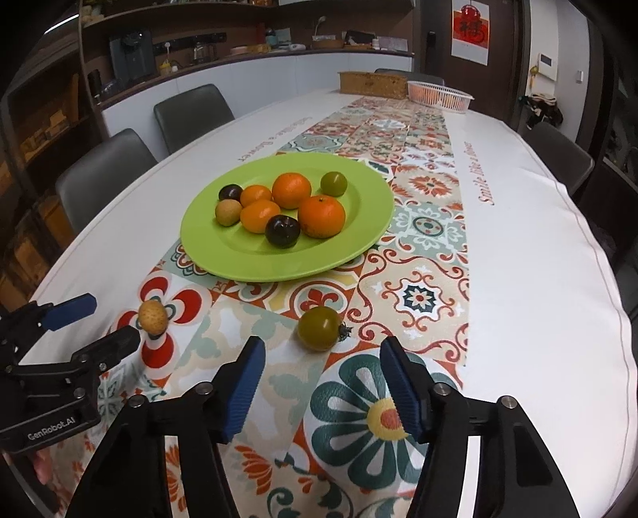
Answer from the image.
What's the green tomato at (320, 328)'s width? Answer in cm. 2.9
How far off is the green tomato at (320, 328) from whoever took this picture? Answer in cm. 14.0
